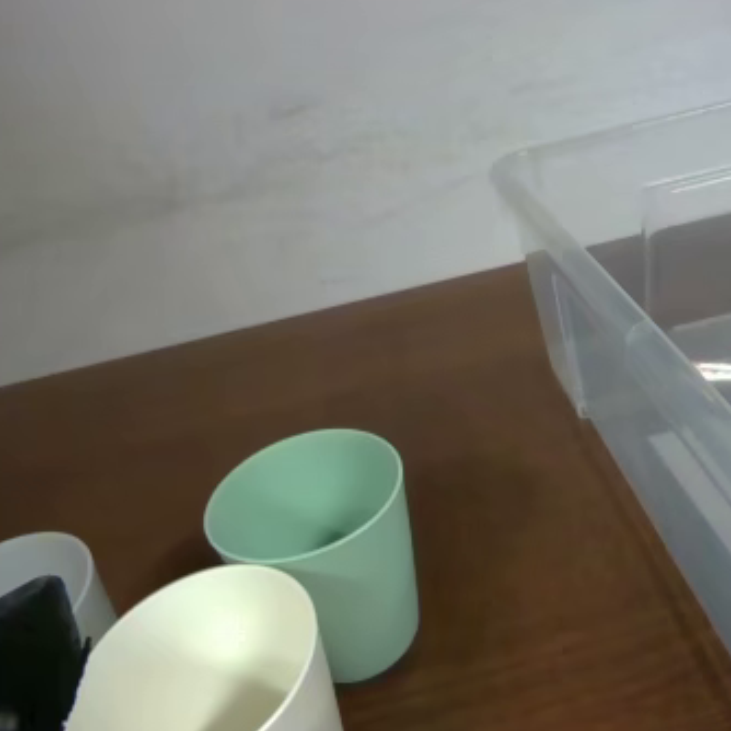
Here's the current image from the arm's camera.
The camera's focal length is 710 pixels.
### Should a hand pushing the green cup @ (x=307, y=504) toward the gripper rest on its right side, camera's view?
no

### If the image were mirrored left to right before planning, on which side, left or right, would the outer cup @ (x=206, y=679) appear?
right

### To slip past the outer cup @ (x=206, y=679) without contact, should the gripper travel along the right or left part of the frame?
right

